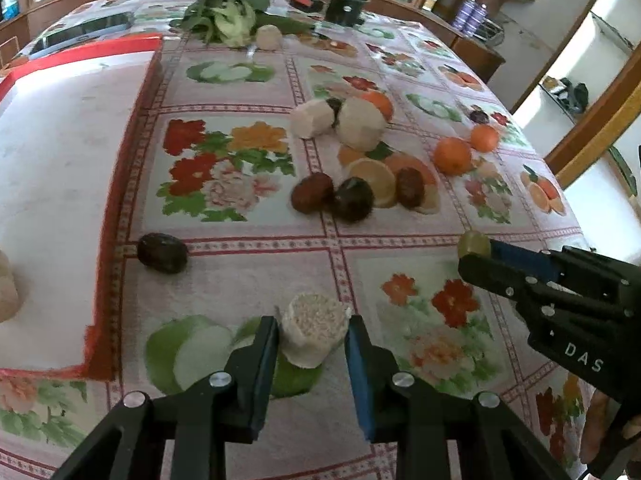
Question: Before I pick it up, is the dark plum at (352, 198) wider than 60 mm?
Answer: No.

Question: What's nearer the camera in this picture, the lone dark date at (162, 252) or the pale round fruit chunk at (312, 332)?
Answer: pale round fruit chunk

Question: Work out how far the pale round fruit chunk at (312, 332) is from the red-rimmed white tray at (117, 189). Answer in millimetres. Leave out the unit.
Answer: 120

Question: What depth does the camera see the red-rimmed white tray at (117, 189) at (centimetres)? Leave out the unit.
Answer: 12.3

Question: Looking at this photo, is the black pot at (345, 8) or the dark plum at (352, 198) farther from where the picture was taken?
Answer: black pot

